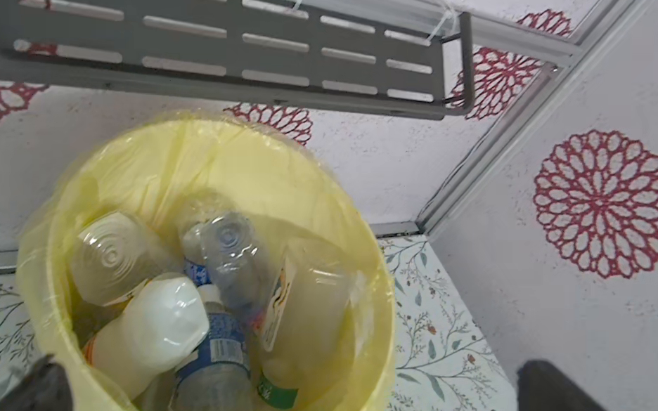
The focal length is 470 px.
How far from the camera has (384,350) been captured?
37.0 cm

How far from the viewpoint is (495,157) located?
875 millimetres

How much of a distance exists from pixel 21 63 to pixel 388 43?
0.36m

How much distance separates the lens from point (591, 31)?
705mm

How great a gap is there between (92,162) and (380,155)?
0.53 m

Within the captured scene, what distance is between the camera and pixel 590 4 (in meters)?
0.68

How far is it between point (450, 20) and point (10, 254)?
1.975 feet

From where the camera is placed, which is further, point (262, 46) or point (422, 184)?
point (422, 184)

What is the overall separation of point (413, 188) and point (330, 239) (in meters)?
0.48

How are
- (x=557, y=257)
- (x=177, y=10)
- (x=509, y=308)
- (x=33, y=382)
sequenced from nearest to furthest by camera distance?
(x=33, y=382) < (x=177, y=10) < (x=557, y=257) < (x=509, y=308)

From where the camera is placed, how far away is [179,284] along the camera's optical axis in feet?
1.13

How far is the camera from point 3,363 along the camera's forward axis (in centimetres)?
51.0

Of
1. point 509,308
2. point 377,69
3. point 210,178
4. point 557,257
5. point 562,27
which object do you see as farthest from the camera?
point 509,308

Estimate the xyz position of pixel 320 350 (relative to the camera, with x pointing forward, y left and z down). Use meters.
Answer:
(0.443, 0.010, 0.115)

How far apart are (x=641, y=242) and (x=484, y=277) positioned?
0.28m

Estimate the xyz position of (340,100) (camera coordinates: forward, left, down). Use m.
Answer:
(0.459, -0.009, -0.100)

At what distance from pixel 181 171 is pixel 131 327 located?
0.15 m

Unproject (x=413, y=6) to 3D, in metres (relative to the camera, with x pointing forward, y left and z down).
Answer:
(0.504, -0.092, -0.209)

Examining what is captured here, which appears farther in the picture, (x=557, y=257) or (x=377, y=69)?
(x=557, y=257)

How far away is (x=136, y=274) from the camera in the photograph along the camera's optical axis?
1.253 feet

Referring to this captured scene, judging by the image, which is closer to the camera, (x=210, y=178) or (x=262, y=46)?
(x=262, y=46)

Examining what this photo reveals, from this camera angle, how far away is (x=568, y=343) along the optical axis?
82.6 cm

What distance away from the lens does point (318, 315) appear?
0.44 metres
